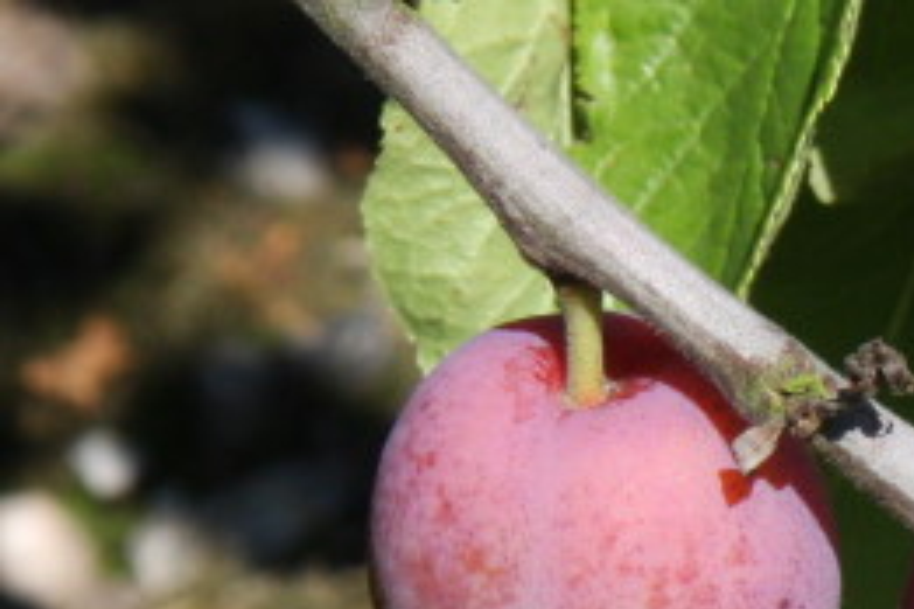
The plum stem near (583, 341) lies at a distance from the spot at (513, 173) of about 17 mm.
The spot at (509, 362) lies at a distance from the spot at (597, 15) of about 69 mm.
The depth of the plum stem near (583, 341) is 329 mm.
